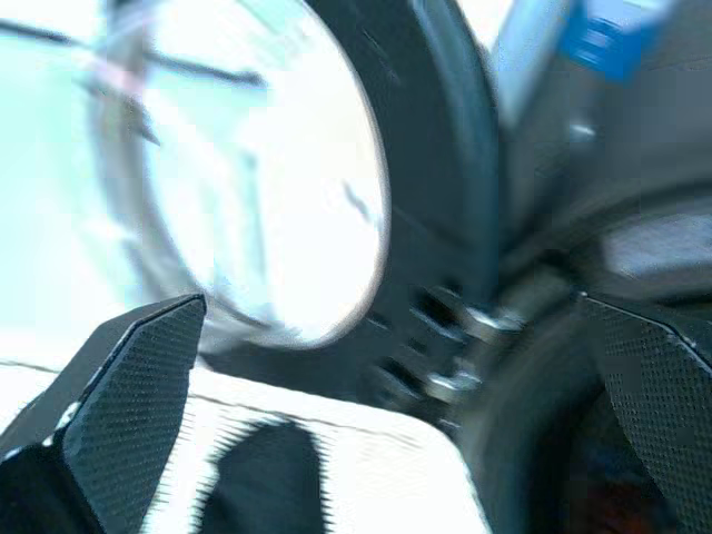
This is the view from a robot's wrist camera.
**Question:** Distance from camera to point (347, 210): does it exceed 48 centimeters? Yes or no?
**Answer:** no

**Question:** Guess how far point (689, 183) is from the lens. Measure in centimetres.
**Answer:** 18.6 centimeters

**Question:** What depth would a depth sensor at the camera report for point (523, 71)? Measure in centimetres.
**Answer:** 26.3 centimeters

